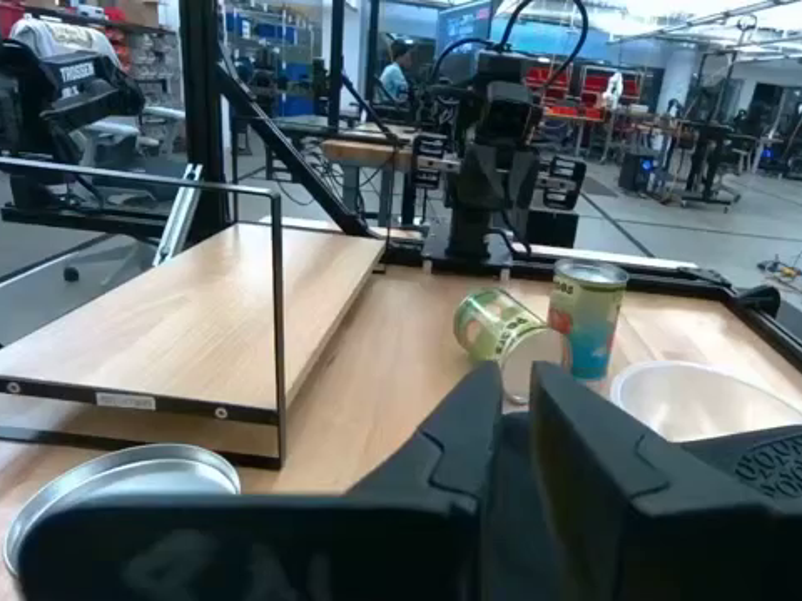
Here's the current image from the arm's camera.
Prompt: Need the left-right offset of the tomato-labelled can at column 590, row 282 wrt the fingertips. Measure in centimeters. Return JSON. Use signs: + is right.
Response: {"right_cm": 9.9}

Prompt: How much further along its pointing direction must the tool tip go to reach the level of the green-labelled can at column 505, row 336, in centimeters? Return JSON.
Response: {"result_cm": 29.4}

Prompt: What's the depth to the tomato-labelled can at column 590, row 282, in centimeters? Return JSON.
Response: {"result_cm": 47.1}

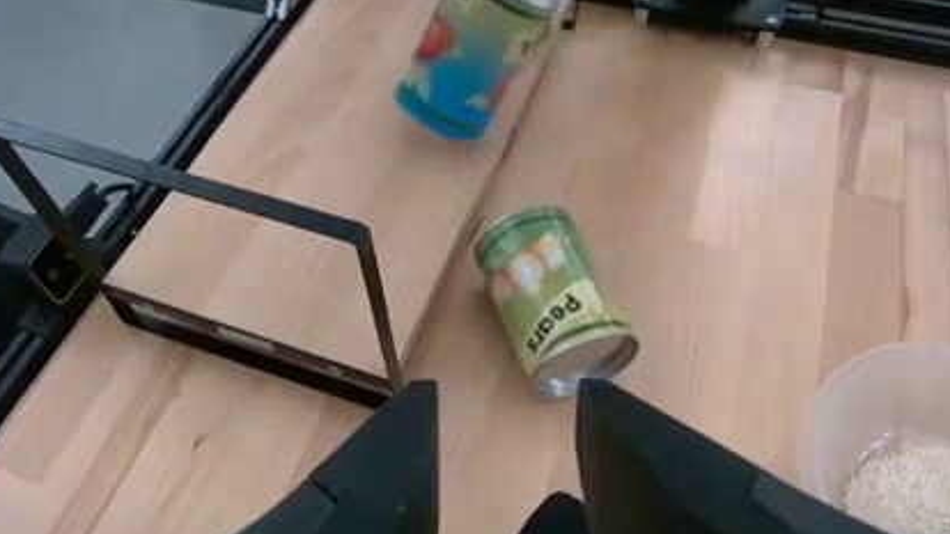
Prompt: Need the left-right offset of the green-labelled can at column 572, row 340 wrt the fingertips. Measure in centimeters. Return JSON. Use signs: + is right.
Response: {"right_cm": 6.0}

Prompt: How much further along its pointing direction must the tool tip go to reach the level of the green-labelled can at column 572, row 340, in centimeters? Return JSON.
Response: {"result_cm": 28.3}

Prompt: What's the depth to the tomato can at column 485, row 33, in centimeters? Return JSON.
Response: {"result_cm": 43.5}

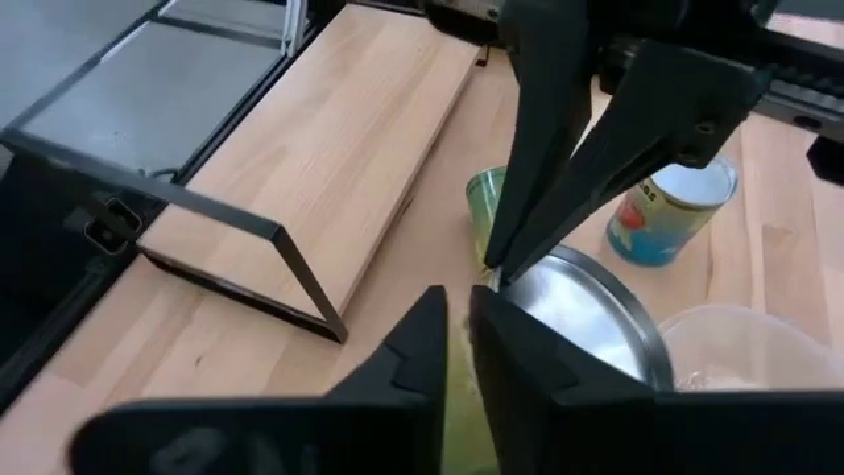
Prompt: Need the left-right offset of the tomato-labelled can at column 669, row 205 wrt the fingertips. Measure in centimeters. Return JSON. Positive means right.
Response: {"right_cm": 17.8}

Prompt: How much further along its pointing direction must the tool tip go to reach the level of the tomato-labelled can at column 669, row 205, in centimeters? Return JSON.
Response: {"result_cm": 21.4}

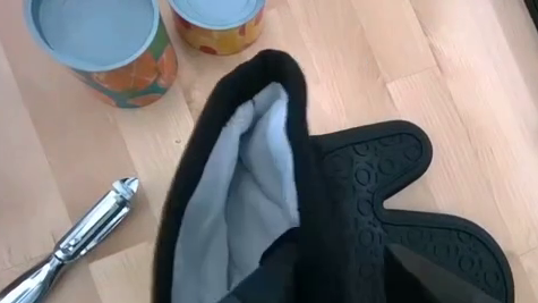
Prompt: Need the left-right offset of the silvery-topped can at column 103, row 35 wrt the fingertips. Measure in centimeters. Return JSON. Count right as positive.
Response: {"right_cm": -12.0}

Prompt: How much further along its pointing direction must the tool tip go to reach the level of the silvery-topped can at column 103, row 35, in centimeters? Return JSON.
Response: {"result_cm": 11.6}

